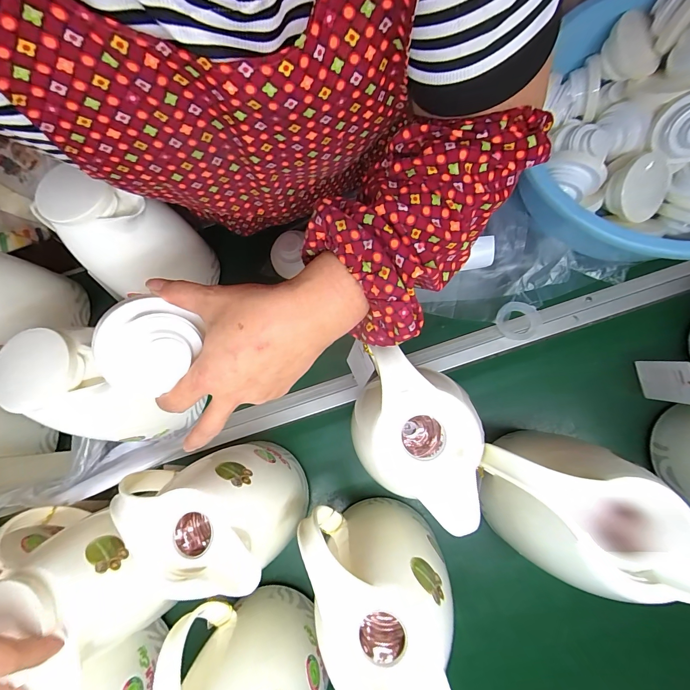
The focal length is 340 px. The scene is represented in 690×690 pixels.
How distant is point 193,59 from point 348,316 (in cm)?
17.4

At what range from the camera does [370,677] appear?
0.898ft

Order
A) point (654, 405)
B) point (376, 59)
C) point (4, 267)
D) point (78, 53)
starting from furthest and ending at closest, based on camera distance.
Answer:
point (4, 267)
point (654, 405)
point (376, 59)
point (78, 53)

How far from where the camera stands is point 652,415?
427 mm

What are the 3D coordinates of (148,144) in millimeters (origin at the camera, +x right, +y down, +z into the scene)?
(-141, -144, 244)

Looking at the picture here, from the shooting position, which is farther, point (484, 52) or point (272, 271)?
point (272, 271)

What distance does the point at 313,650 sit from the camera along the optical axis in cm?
38.3

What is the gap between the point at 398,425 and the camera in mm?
318

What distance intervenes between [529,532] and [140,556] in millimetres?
374

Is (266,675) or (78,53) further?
(266,675)

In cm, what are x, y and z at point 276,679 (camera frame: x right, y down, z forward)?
(-6.6, 32.4, 32.9)

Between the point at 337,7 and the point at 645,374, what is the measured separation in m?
0.47

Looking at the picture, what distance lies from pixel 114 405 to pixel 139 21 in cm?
34.4

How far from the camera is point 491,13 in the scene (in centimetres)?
19.2

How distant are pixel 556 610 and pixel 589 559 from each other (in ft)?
0.70

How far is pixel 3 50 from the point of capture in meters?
0.17

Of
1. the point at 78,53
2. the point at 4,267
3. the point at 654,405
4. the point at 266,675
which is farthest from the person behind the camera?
the point at 4,267

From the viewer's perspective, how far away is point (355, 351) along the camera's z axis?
0.44 m

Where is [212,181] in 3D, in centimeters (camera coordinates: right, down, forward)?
(-11.5, -14.2, 29.4)

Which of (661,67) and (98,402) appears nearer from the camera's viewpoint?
(98,402)

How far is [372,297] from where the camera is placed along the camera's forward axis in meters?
0.24

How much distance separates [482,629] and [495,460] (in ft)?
0.92

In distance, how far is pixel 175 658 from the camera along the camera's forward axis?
313 mm
